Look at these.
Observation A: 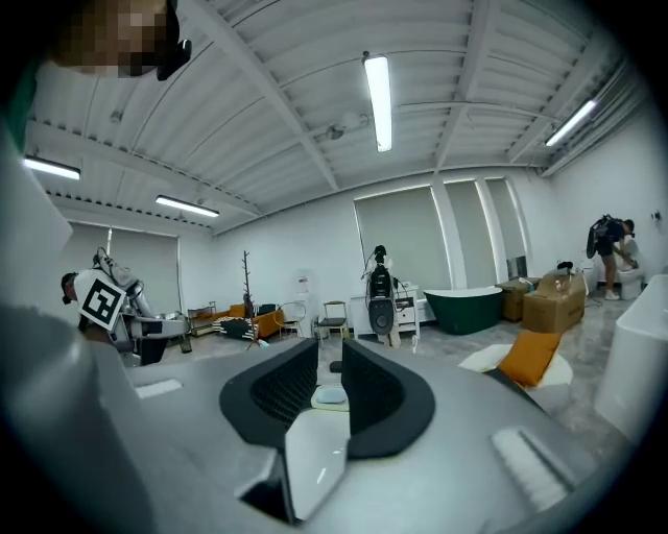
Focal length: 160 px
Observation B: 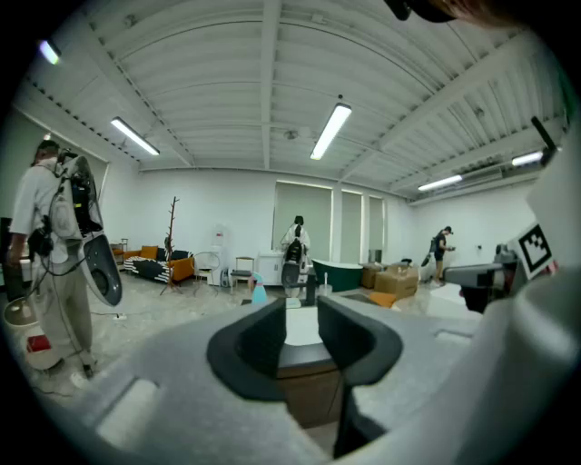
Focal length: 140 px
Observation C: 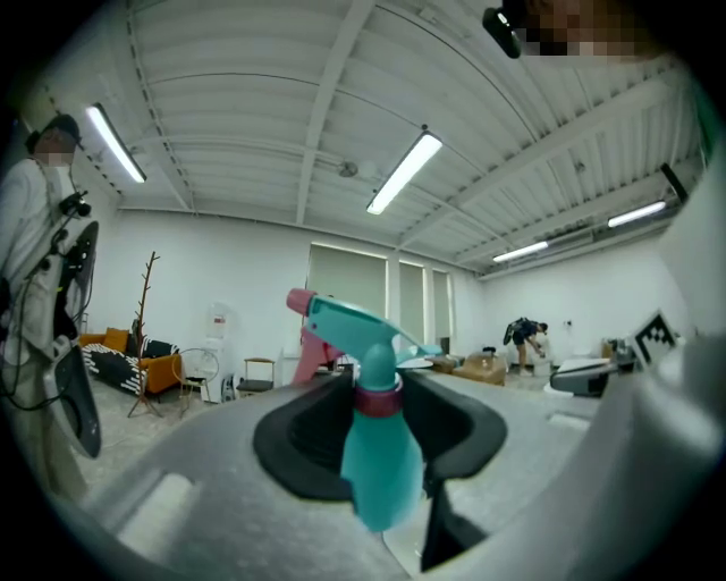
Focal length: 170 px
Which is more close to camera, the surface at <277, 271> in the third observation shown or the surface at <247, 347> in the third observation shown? the surface at <247, 347> in the third observation shown
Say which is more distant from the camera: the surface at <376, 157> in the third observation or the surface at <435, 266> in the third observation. the surface at <435, 266> in the third observation
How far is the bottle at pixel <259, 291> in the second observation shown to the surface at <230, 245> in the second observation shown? 2.46 metres
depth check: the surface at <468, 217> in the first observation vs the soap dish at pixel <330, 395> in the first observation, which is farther the surface at <468, 217> in the first observation
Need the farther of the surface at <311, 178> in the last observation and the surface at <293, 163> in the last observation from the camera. the surface at <311, 178> in the last observation
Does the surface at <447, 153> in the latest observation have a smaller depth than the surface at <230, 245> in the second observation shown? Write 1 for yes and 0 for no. 1
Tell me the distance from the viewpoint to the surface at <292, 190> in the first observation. 2.71 metres
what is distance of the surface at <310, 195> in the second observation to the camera 3.26 metres
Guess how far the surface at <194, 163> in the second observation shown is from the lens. 2.45 metres
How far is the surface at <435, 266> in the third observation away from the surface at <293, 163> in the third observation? 3.27 metres
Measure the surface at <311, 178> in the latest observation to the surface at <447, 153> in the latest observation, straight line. 1.49 metres
